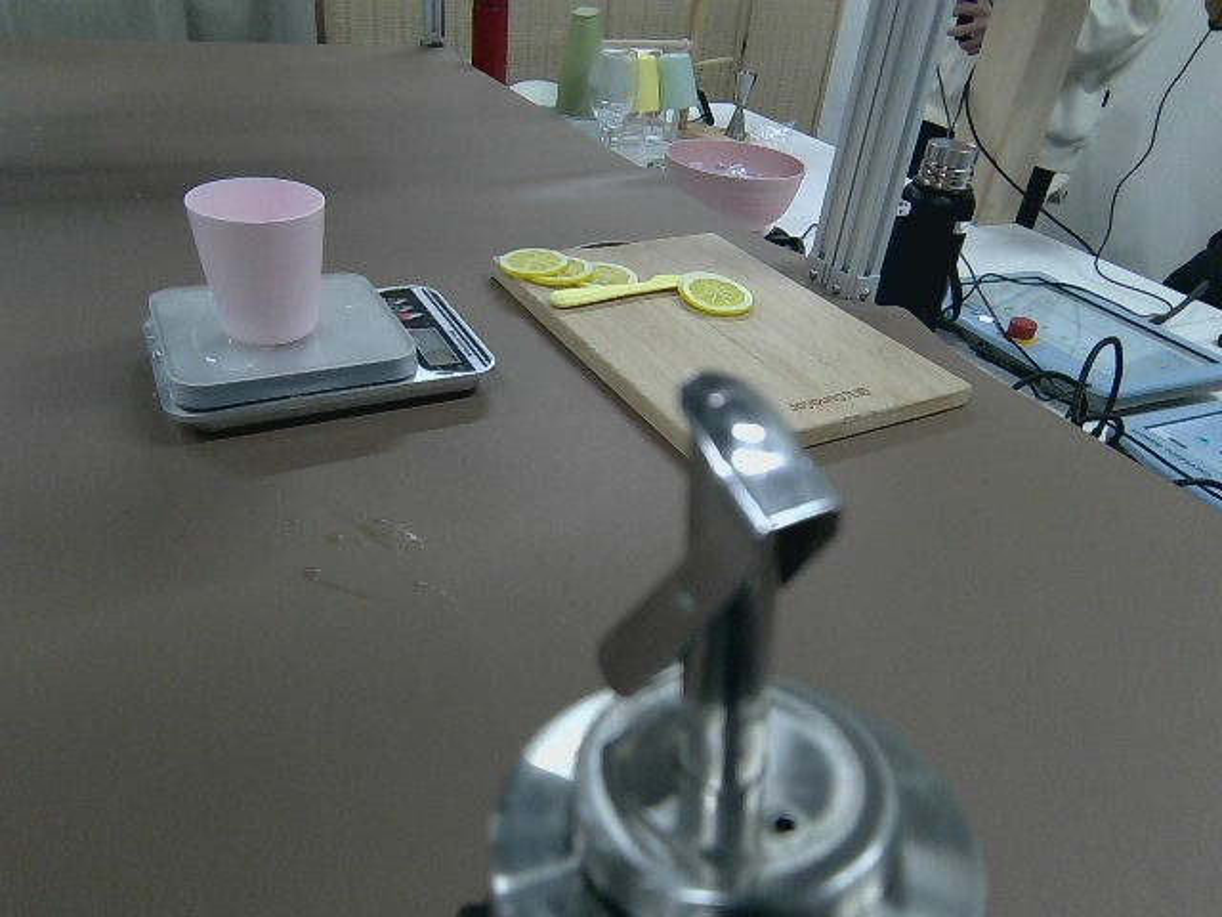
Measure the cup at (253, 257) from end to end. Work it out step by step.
Physical size ~ 10.3 cm
Edges: (253, 178), (253, 342)
Size in pixels = 342 - 178 = 164 px
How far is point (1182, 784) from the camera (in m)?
0.377
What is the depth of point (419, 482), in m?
0.505
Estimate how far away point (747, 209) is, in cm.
116.4
